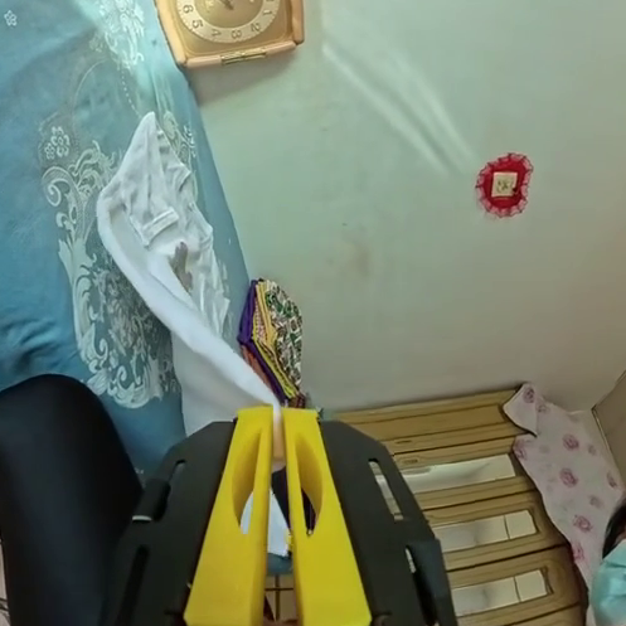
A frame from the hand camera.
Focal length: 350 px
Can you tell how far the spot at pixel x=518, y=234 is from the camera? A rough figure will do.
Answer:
Somewhere near 1.3 m.
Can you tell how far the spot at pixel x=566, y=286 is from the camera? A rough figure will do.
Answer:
Somewhere near 1.5 m.
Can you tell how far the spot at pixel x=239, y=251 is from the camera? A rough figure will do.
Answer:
Somewhere near 1.2 m.
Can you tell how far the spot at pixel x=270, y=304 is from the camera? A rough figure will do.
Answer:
Somewhere near 1.2 m.
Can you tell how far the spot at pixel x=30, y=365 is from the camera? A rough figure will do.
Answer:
Somewhere near 0.3 m.
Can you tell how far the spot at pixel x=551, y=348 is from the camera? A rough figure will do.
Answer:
Somewhere near 1.8 m.
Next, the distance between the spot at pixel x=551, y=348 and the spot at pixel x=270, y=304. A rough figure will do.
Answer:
~1.7 m
